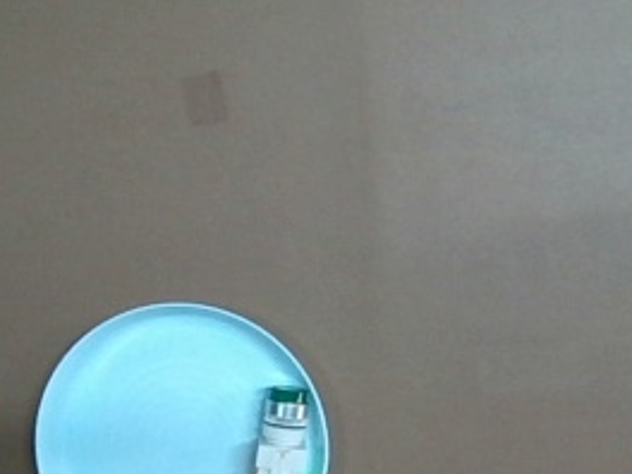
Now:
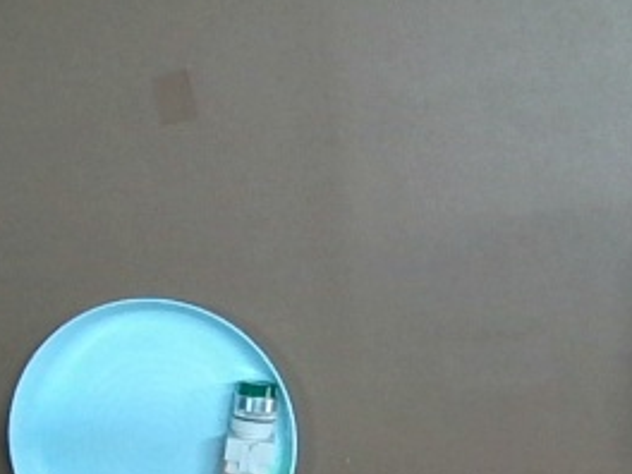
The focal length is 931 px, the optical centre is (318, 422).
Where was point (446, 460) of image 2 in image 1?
[479, 467]
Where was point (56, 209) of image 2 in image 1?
[84, 212]
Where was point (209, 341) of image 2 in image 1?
[240, 346]
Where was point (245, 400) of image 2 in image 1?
[276, 407]
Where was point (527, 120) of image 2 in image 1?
[563, 122]
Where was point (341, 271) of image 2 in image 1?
[373, 275]
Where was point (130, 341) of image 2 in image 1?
[159, 346]
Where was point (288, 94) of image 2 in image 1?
[320, 95]
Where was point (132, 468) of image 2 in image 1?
out of view
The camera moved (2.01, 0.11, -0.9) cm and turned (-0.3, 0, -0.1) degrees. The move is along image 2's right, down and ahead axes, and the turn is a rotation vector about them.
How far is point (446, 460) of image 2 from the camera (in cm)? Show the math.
In image 1: (479, 467)
Lens distortion: small
Without the rotation = (479, 467) rotated by (0.3, 0, 0.1) degrees = (479, 462)
Parallax in x = 479 - 446 = 33 px
Pixels from centre = 479 - 318 = 161 px
Depth = (focal length · move right - pixels from centre · move ahead) / parallax = (931 · 2.01 - 161 · (-0.9)) / 33 = (1871.31 - (-144.9)) / 33 = 2016.21 / 33 = 61.1 cm
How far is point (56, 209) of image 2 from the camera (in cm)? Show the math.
In image 1: (84, 212)
Lens distortion: small
Without the rotation = (84, 212) rotated by (0.3, 0, 0.1) degrees = (84, 206)
Parallax in x = 84 - 56 = 28 px
Pixels from centre = 84 - 318 = -234 px
Depth = (focal length · move right - pixels from centre · move ahead) / parallax = (931 · 2.01 - (-234) · (-0.9)) / 28 = (1871.31 - 210.6) / 28 = 1660.71 / 28 = 59.3 cm
